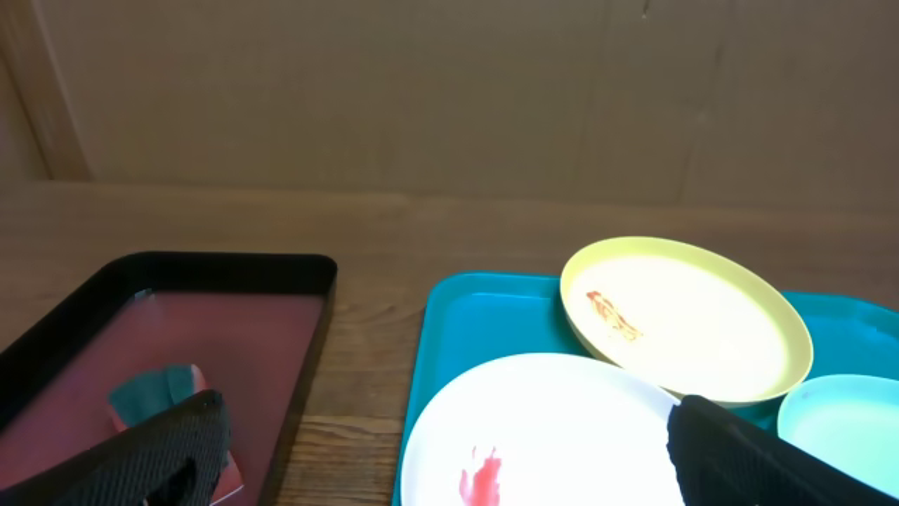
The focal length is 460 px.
In tool coordinates, the vertical delta from the gripper's pointing axis to the white plate near (548, 420) is 15 cm down.
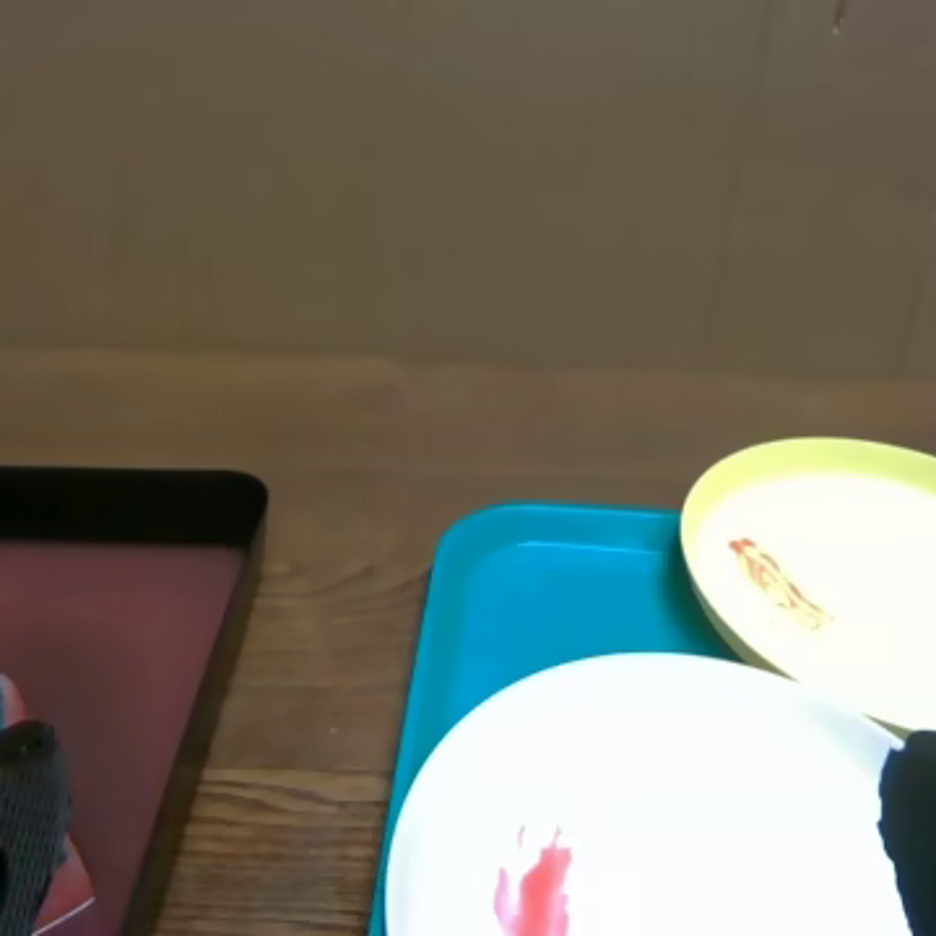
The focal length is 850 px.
In tool coordinates, the vertical delta from the gripper's pointing axis to the white plate near (659, 776) is 15 cm down.
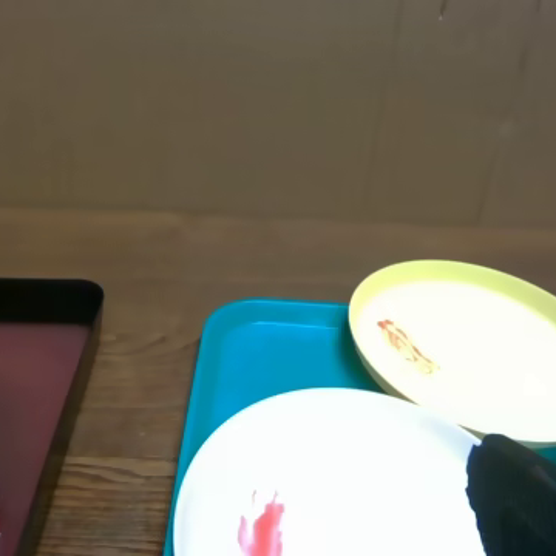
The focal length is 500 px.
In tool coordinates, the vertical delta from the gripper's pointing axis to the white plate near (339, 461) is 15 cm down.
